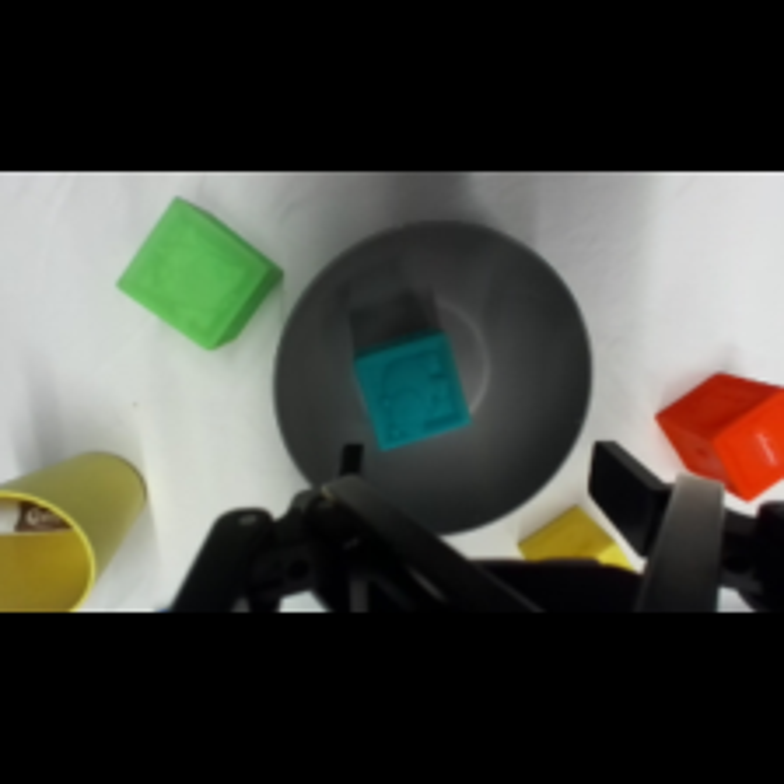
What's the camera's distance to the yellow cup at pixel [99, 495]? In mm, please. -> 242 mm
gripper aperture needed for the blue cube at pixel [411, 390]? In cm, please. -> 5.3 cm
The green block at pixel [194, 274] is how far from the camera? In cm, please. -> 21.1 cm
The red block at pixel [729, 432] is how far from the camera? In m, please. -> 0.267 m
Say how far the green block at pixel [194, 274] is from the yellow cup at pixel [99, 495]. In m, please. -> 0.139 m
